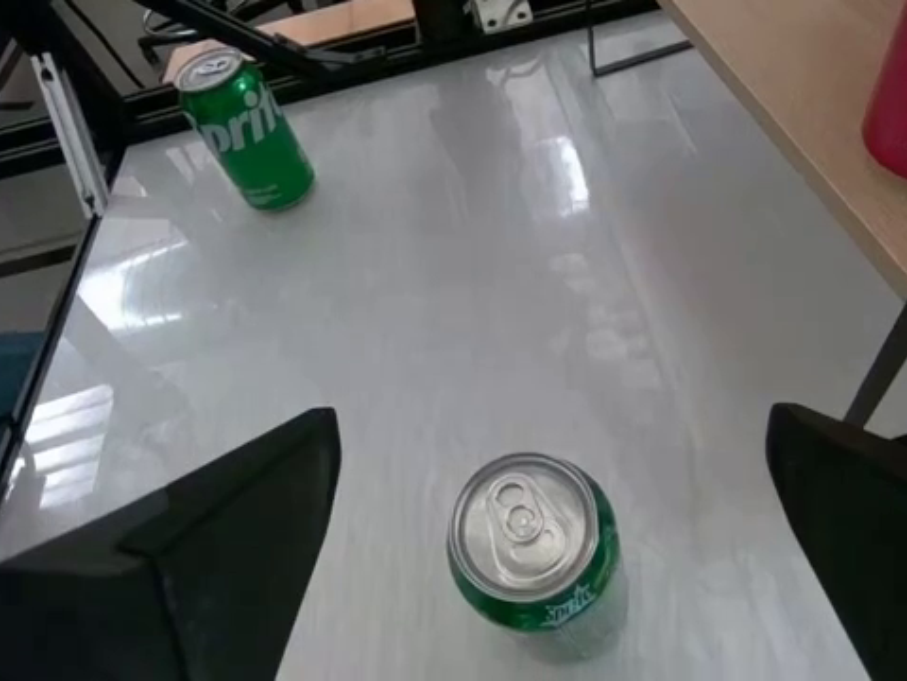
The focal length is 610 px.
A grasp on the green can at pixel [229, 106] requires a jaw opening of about 6 cm.
